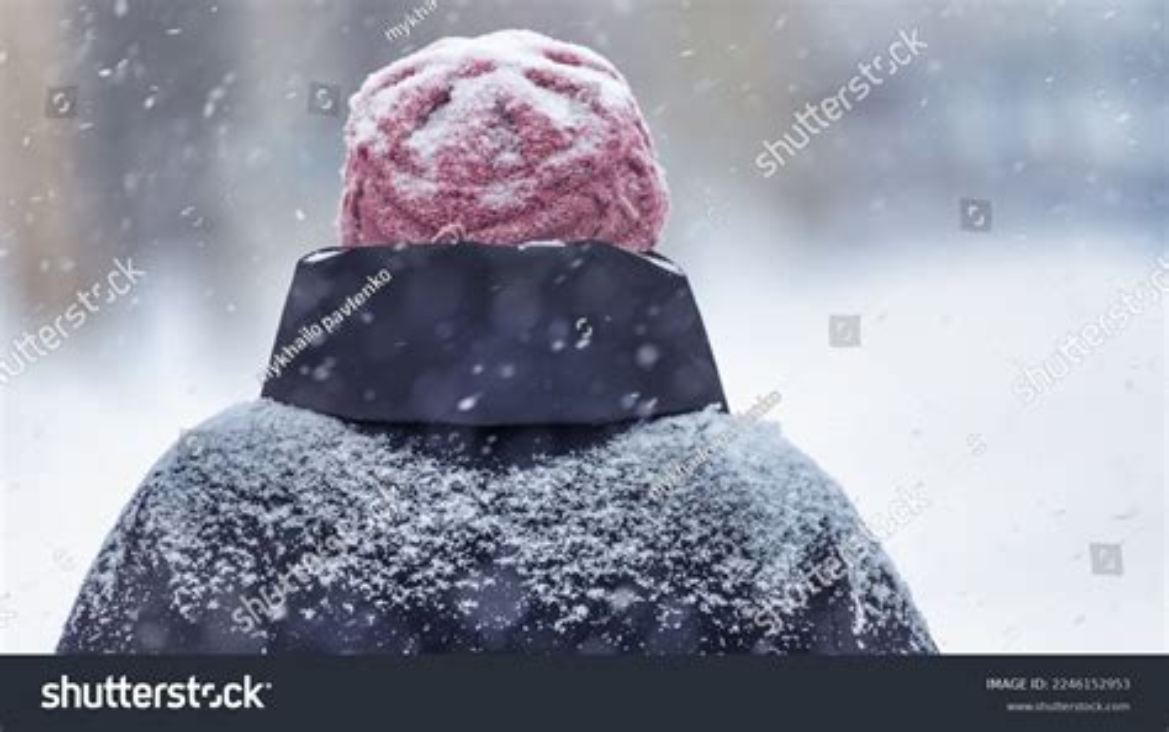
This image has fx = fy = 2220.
1. Report the longest visible dimension of the black collar. Use a full sentence.
Measured along its longest side, the black collar is about 28 centimetres.
2. How far back from the lens is the pink knit hat? Use a full sentence.
The range from the camera to the pink knit hat is 145 centimetres.
3. The black collar — depth? Use a full sentence.
From where the picture was taken, the black collar is about 145 centimetres away.
